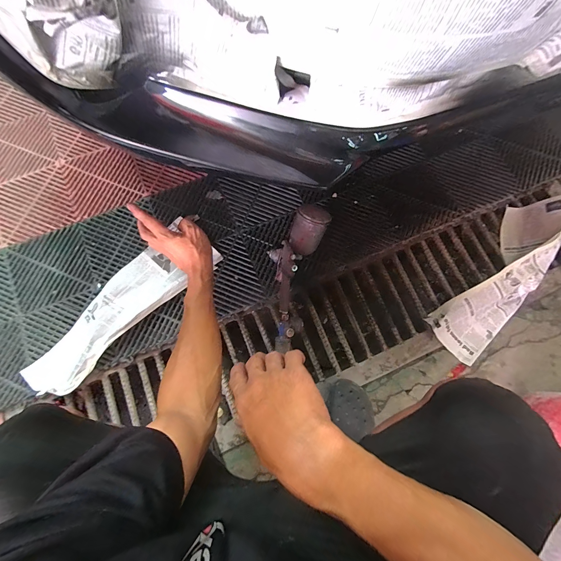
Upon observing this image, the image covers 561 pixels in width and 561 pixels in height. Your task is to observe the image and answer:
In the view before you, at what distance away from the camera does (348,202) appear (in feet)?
2.542

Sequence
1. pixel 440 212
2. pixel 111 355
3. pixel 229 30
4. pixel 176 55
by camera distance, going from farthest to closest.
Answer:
pixel 440 212 → pixel 111 355 → pixel 176 55 → pixel 229 30

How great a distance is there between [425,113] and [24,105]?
122.7 cm

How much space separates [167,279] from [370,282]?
1.788 ft

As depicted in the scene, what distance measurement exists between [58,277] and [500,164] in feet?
4.286

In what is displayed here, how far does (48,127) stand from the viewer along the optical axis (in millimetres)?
846

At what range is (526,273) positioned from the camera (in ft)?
2.222

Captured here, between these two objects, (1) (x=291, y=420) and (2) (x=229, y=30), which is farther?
(2) (x=229, y=30)

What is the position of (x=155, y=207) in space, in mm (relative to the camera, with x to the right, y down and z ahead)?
(-351, -206, 769)

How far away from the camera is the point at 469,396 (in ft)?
0.847

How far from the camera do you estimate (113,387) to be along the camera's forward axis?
683mm

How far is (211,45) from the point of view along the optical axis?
308 mm

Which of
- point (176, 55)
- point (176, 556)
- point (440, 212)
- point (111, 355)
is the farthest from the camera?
point (440, 212)

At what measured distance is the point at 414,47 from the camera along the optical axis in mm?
263

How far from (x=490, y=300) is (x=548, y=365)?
0.217 meters

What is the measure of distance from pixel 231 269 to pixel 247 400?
0.481 metres

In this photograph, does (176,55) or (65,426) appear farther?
(176,55)

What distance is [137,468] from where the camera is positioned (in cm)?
27.8

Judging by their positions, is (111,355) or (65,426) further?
(111,355)

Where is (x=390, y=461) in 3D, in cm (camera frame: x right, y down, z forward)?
(11.4, 18.9, 28.5)

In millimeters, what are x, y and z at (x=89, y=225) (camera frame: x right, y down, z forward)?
(-535, -154, 767)

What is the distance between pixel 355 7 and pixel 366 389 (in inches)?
26.85

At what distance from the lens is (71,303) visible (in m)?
0.729
